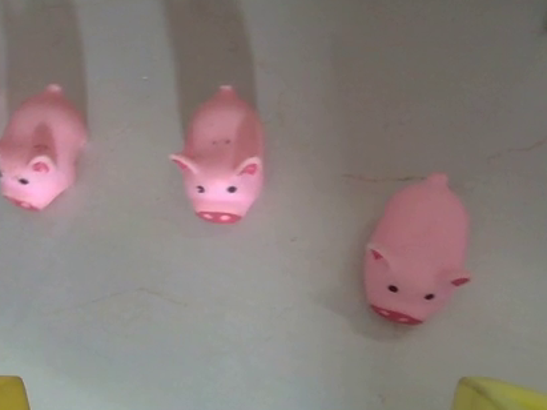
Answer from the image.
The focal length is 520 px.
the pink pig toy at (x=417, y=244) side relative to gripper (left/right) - right
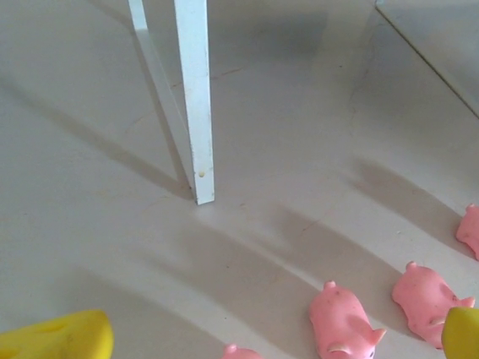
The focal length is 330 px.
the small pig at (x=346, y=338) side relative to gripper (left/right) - right
